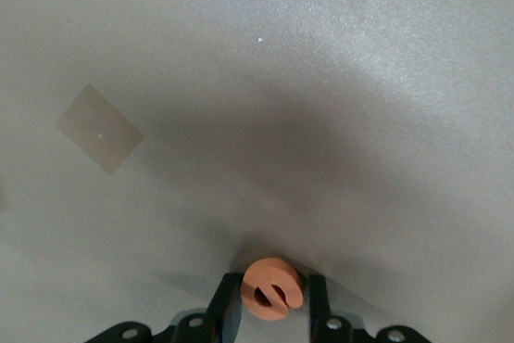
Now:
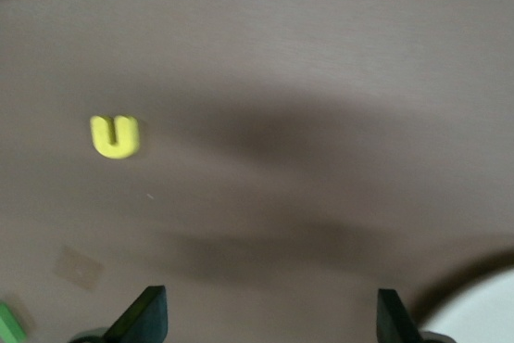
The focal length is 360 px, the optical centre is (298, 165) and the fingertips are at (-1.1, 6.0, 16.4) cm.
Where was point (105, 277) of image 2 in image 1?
[138, 155]
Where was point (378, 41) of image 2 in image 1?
out of view
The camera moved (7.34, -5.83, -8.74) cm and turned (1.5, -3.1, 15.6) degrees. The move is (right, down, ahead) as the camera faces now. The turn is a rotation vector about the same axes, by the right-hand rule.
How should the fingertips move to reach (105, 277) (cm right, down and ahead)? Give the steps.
Same point in image 1: (138, 155)
Lens distortion: small
With the camera's turn undone = (138, 155) rotated by (-1.5, 3.1, -15.6) degrees = (165, 204)
Parallax in y = 204 - 277 = -73 px
Pixels from centre = 204 - 165 = 39 px
Depth = (focal length * move down - pixels from centre * move ahead) / parallax = (360 * (-5.83) - 39 * (-8.74)) / (-73) = (-2098.8 - (-340.86)) / (-73) = -1757.94 / (-73) = 24.1 cm
Right of the camera ~ -13.1 cm
Down from the camera ~ 7.6 cm
Offset = (right, down, depth) - fingertips = (-13.1, 7.6, 24.1) - (-1.1, 6.0, 16.4) = (-12.0, 1.6, 7.7) cm
Would closing now pinch that exact spot? no
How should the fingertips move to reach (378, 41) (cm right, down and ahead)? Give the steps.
Same point in image 1: out of view, so can't triangulate
Depth ~ 20.0 cm
Right of the camera = (x - centre x) * depth / focal length = (378 - 298) * 20.0 / 360 = 4.4 cm
Down from the camera = (y - centre y) * depth / focal length = (41 - 165) * 20.0 / 360 = -6.9 cm
Offset = (right, down, depth) - fingertips = (4.4, -6.9, 20.0) - (-1.1, 6.0, 16.4) = (5.5, -12.9, 3.6) cm
Would closing now pinch that exact spot? no
